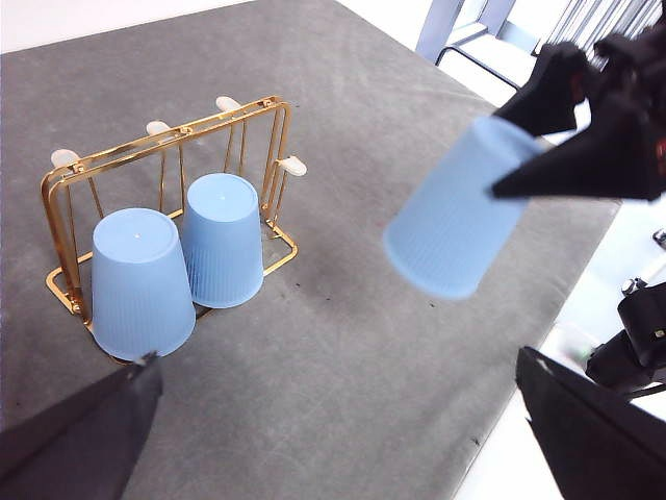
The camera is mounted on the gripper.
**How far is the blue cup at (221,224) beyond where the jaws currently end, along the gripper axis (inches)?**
10.1

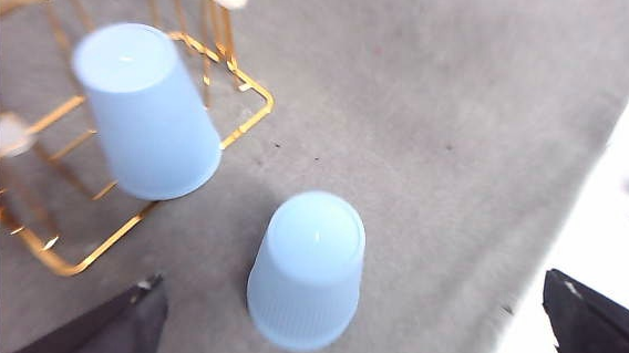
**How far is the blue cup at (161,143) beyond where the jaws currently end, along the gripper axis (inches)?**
8.4

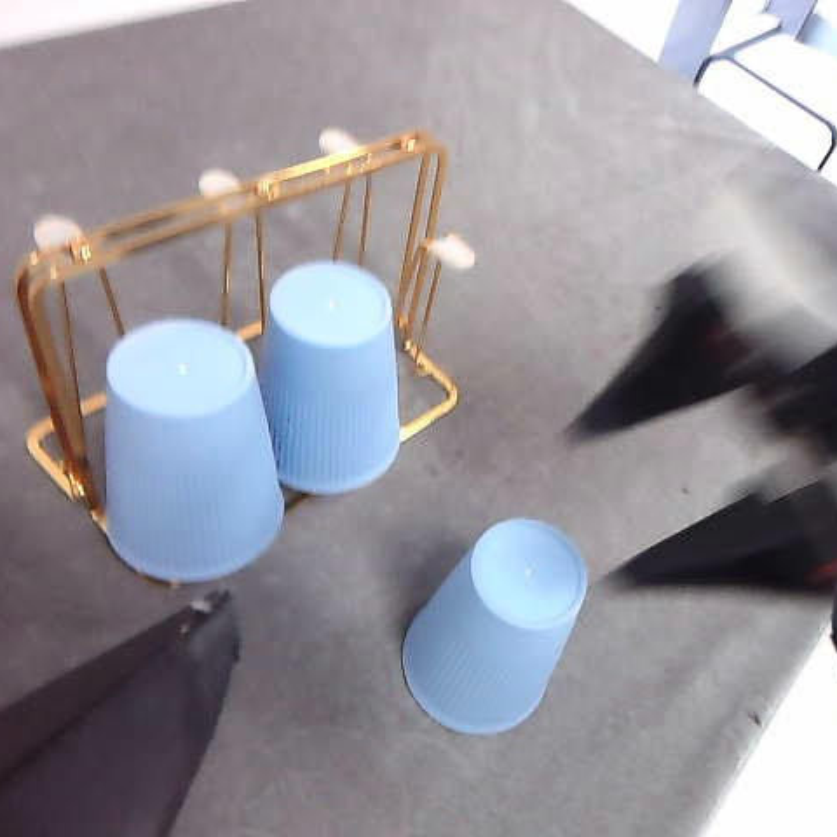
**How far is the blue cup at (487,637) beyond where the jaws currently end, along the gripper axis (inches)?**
7.8

